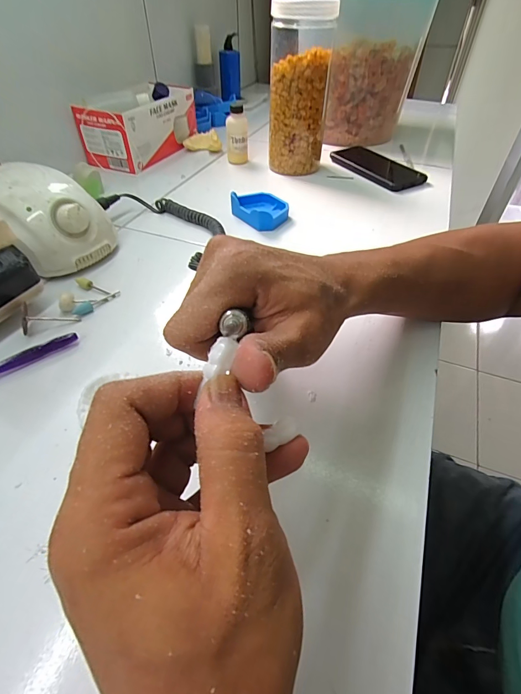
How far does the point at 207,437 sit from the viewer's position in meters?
0.126

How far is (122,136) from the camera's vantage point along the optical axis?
55.4 cm

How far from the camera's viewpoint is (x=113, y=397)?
12.8 cm

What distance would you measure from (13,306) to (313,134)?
0.483 metres

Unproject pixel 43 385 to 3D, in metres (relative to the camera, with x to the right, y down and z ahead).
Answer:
(-0.176, 0.032, 0.288)

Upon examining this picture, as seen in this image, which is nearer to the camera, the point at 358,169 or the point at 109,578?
the point at 109,578

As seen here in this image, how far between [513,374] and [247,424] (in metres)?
1.505

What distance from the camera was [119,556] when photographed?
0.105 meters

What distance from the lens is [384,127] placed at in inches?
27.14

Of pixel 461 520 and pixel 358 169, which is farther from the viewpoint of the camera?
pixel 358 169

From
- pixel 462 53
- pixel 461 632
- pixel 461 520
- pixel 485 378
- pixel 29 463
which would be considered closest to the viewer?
pixel 29 463

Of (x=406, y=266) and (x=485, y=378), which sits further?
(x=485, y=378)

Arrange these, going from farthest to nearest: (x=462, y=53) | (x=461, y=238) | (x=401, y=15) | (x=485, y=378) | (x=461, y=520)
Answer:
(x=462, y=53)
(x=485, y=378)
(x=401, y=15)
(x=461, y=520)
(x=461, y=238)

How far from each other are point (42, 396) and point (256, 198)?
0.373m

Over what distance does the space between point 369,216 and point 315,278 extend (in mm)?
381

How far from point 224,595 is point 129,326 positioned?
0.904 ft

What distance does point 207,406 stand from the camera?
13.7 centimetres

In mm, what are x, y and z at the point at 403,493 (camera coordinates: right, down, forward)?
(105, 107, 260)

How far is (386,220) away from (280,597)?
510 mm

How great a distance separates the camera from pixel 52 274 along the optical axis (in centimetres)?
37.7

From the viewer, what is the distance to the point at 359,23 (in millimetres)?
597

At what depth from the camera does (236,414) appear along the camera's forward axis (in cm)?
13.4

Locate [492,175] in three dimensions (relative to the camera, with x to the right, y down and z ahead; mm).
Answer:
(860, -635, 1315)
